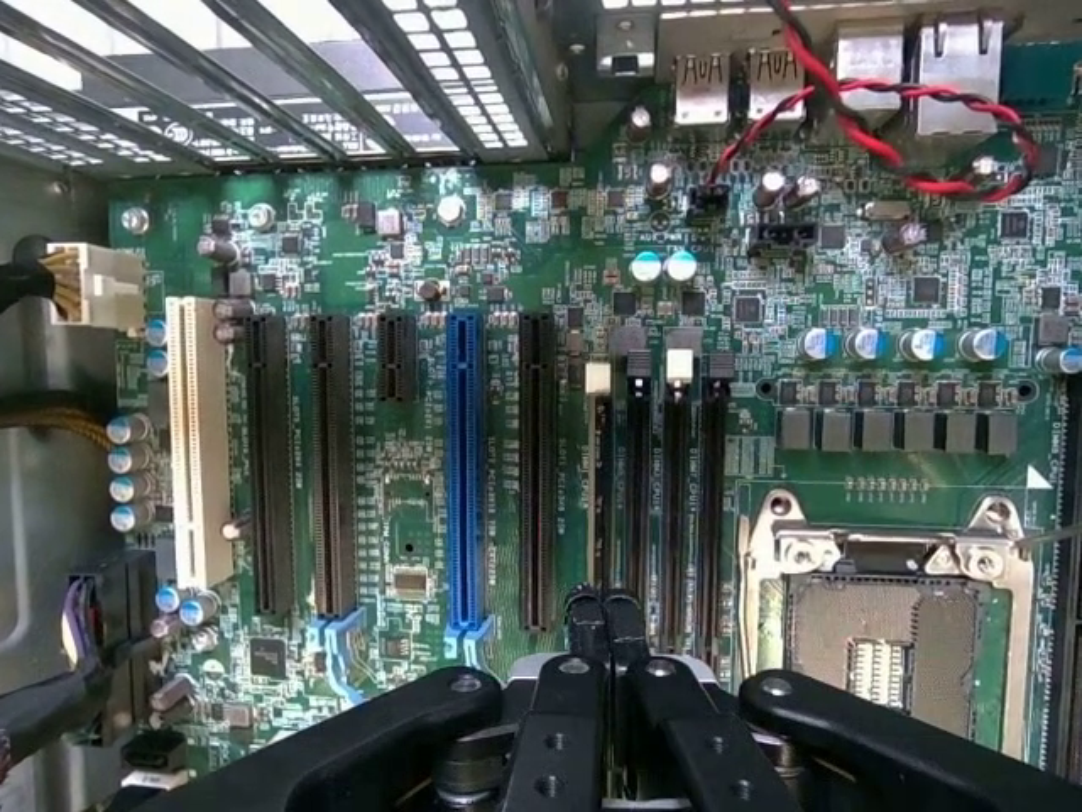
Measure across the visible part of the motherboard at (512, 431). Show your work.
True size ≈ 26.4 cm
Opposite edges: (148, 436), (1065, 425)
Size in the image = sqrt((1065 - 148)^2 + (436 - 425)^2) = 917 px
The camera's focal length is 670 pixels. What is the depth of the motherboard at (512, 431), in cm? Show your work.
Depth = focal length * true size / size in the image = 670 * 26.4 / 917 = 19.3 cm
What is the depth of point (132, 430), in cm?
20.3
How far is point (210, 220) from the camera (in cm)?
20.1
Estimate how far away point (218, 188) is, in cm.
20.0
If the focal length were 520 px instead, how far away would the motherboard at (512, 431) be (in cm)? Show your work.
Depth = focal length * true size / size in the image = 520 * 26.4 / 917 = 15.0 cm
